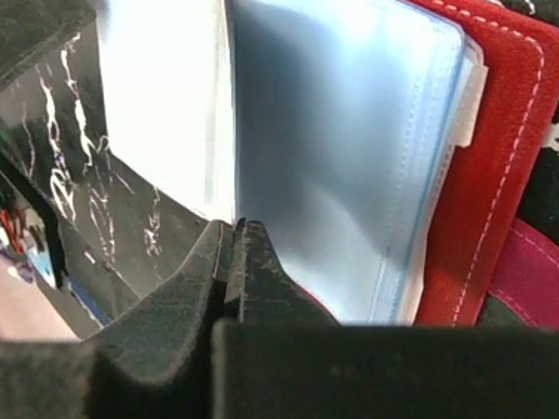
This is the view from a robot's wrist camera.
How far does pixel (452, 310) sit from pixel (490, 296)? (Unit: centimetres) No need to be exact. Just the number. 1
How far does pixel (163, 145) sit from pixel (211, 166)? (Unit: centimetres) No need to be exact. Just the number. 2
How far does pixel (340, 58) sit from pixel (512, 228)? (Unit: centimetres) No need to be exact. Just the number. 5
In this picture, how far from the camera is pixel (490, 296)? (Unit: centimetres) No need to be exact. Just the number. 15
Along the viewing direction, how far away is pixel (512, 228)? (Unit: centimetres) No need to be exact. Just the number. 14
